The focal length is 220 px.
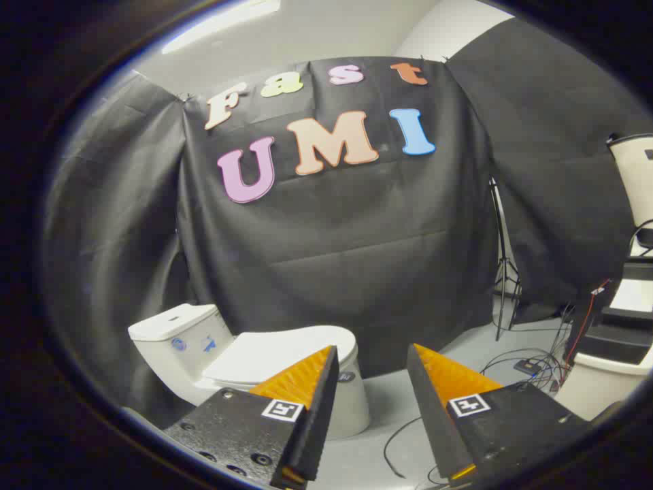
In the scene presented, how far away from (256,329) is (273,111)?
113.5cm

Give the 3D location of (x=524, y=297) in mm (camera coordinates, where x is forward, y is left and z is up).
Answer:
(723, -966, -308)

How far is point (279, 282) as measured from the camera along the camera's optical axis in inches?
32.19

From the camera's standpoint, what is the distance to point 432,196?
753 millimetres

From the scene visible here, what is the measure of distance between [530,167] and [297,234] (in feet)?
3.428

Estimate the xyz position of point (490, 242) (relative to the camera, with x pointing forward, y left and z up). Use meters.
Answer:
(0.790, -0.735, 0.017)

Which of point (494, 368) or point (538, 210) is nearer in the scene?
point (494, 368)

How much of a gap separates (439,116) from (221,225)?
1136 millimetres

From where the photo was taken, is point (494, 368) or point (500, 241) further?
point (500, 241)

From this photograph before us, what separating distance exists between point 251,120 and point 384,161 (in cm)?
70.4

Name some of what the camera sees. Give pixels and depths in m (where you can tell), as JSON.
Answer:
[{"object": "floor", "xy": [403, 401], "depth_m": 0.471}, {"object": "toilet", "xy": [220, 354]}]

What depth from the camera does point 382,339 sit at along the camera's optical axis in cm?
78.0

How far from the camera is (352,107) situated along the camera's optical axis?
82.3cm

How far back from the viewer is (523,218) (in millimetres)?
665

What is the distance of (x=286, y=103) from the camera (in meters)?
0.853

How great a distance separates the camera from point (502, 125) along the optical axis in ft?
2.017

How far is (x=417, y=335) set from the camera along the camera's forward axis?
76.9 cm
